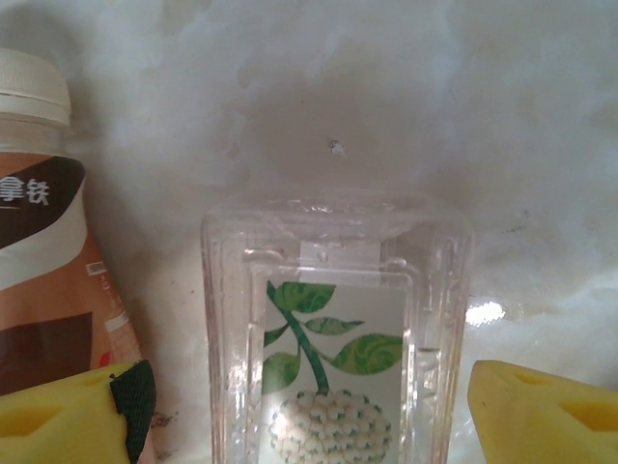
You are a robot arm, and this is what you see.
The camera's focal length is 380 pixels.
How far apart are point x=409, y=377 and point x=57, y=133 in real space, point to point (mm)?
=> approx. 116 millimetres
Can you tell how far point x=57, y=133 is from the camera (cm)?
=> approx. 11.0 centimetres
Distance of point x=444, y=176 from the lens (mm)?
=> approx. 118 millimetres
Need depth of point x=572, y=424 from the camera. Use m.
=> approx. 0.062 metres
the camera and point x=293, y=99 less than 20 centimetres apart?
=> yes
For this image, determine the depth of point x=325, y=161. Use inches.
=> approx. 4.8 inches
